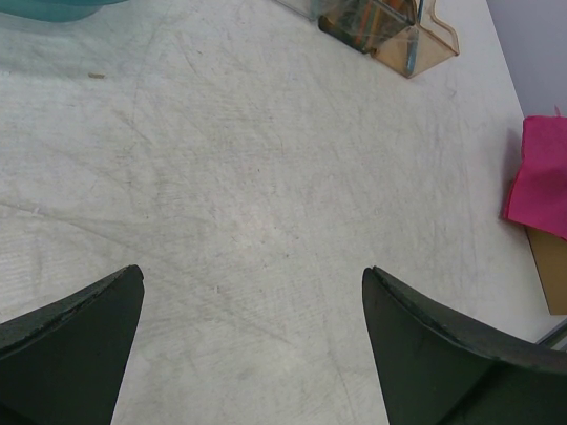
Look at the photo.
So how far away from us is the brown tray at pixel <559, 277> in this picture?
0.594 m.
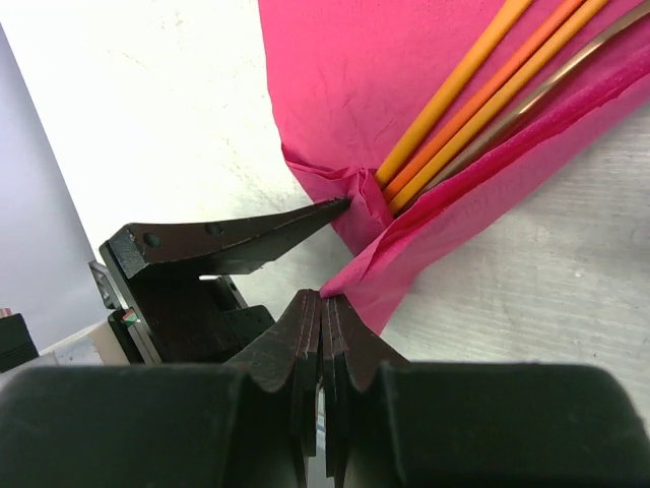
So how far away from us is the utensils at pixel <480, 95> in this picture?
0.159 m.
